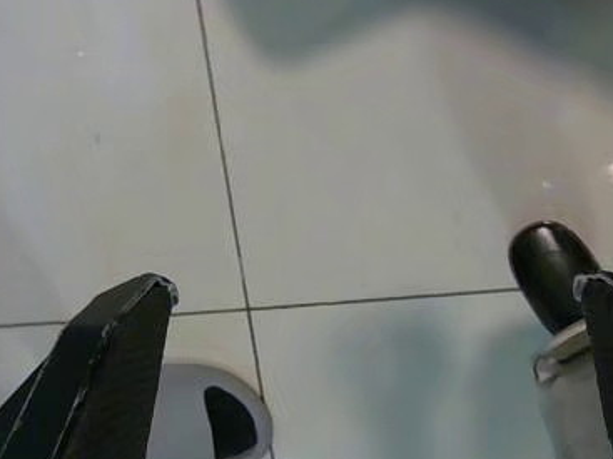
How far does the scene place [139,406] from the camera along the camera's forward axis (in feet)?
0.315

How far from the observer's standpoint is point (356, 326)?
0.711 m

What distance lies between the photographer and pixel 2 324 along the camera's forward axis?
0.882 metres

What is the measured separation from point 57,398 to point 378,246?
61.5cm

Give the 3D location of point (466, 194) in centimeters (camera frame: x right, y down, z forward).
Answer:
(15.4, -3.4, 64.9)

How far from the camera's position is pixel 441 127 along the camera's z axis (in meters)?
0.649

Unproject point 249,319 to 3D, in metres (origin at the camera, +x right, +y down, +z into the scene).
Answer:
(-0.062, 0.099, 0.752)

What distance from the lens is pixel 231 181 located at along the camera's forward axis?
28.72 inches

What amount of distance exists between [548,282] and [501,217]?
0.087m

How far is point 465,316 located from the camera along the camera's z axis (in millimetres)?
669

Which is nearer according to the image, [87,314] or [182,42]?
[87,314]

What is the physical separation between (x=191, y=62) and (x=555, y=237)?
0.417m

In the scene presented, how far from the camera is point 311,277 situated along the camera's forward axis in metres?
0.714

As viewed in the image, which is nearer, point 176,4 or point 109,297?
point 109,297

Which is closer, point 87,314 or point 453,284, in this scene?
point 87,314

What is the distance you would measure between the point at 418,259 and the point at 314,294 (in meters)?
0.117

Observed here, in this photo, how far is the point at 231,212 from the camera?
0.737 meters

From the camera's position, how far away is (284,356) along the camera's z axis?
0.744 meters

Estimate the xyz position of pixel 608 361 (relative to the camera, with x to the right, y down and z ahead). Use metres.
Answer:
(0.046, 0.020, 0.102)

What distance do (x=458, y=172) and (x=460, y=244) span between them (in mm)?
70

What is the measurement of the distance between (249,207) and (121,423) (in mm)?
642
